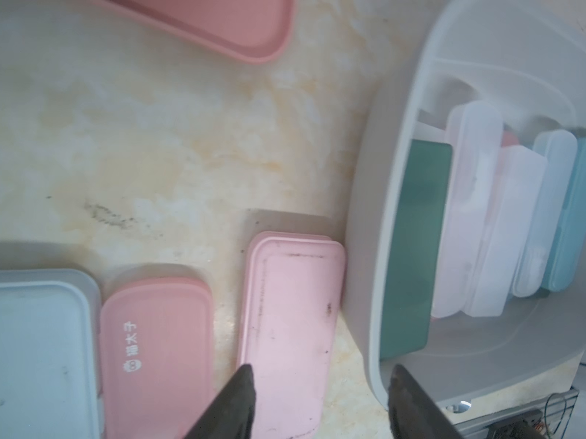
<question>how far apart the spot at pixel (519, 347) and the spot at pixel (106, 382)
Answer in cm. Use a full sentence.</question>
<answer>In the real scene, the spot at pixel (519, 347) and the spot at pixel (106, 382) are separated by 46.0 cm, point to point.</answer>
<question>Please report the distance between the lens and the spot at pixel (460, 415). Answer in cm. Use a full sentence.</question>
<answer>The spot at pixel (460, 415) sits 39.9 cm from the camera.</answer>
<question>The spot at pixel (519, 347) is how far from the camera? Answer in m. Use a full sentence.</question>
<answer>The depth of the spot at pixel (519, 347) is 0.298 m.</answer>
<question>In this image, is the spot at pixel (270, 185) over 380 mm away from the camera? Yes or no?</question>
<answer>No.</answer>
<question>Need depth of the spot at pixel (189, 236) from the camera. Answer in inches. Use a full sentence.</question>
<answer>The spot at pixel (189, 236) lies at roughly 8.1 in from the camera.</answer>
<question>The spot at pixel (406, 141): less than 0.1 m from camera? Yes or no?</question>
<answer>No.</answer>
